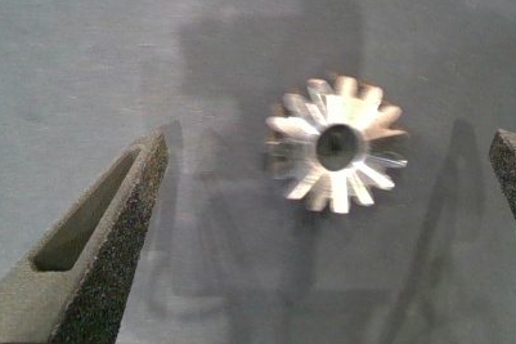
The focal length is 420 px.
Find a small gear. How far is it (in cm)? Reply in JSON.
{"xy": [328, 125], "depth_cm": 12.9}
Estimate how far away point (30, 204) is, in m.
0.15
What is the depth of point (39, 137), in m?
0.14
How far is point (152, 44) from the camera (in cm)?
13.7
